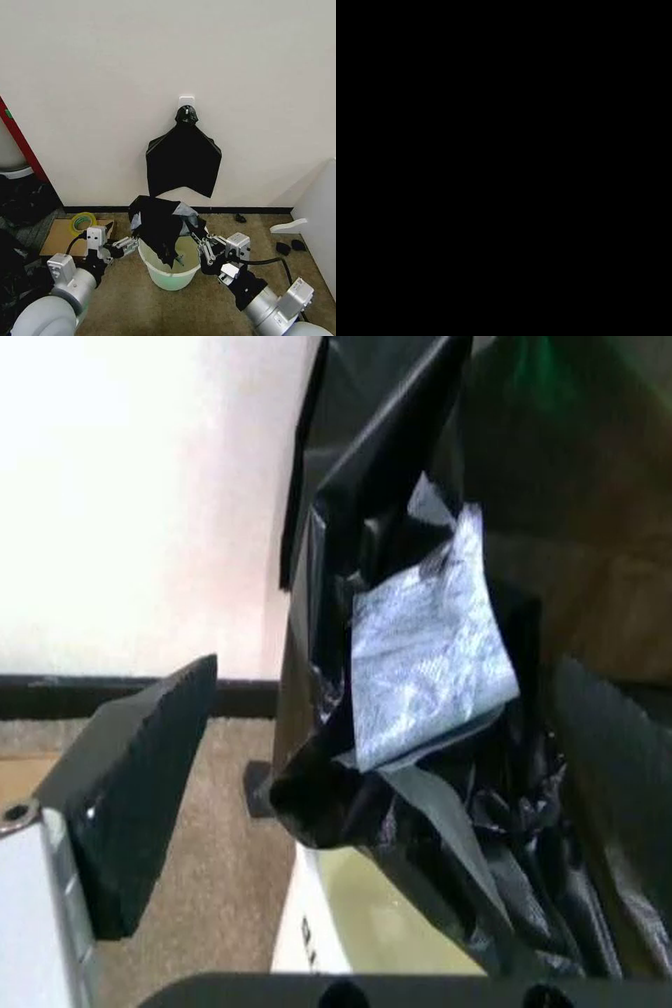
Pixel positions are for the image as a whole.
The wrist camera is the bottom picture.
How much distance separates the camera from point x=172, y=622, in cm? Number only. 49.6
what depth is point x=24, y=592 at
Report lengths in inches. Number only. 17.2
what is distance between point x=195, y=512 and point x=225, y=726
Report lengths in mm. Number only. 231
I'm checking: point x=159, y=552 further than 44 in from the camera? no
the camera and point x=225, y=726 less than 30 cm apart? no
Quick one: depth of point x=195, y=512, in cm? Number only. 42.9
